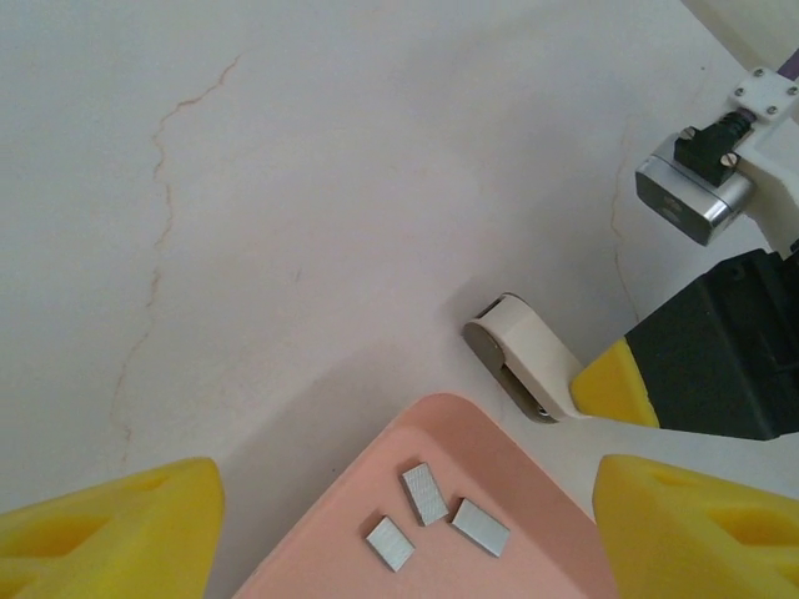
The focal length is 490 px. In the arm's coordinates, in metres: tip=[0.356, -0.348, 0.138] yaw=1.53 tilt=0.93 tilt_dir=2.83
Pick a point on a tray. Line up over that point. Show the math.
Tray: at (338, 563)
Going straight down, the gripper lands at: (310, 504)
Offset right in the image ≈ 0.013 m
Offset up in the image ≈ -0.020 m
Image right, in the arm's axes = (cos(yaw), sin(yaw)) = (cos(1.53), sin(1.53)) = (0.041, 0.999)
Image up, in the arm's axes = (-sin(yaw), cos(yaw)) = (-0.999, 0.041)
Move = offset right × image right + offset up × image up = 0.013 × (0.041, 0.999) + (-0.020) × (-0.999, 0.041) = (0.021, 0.012) m
Goal = tip + move = (0.356, -0.348) + (0.021, 0.012) = (0.377, -0.336) m
Distance to move = √(0.021² + 0.012²) = 0.024 m
Lined up before the move (within 0.02 m)? 0.024 ≥ 0.02, so no
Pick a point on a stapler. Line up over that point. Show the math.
Stapler: at (524, 356)
Going straight down, the gripper lands at: (310, 504)
Offset right in the image ≈ 0.088 m
Offset up in the image ≈ 0.062 m
Image right, in the arm's axes = (cos(yaw), sin(yaw)) = (cos(1.53), sin(1.53)) = (0.041, 0.999)
Image up, in the arm's axes = (-sin(yaw), cos(yaw)) = (-0.999, 0.041)
Move = offset right × image right + offset up × image up = 0.088 × (0.041, 0.999) + 0.062 × (-0.999, 0.041) = (-0.058, 0.090) m
Goal = tip + move = (0.356, -0.348) + (-0.058, 0.090) = (0.298, -0.258) m
Distance to move = √((-0.058)² + 0.090²) = 0.107 m
Lined up before the move (within 0.02 m)? 0.107 ≥ 0.02, so no
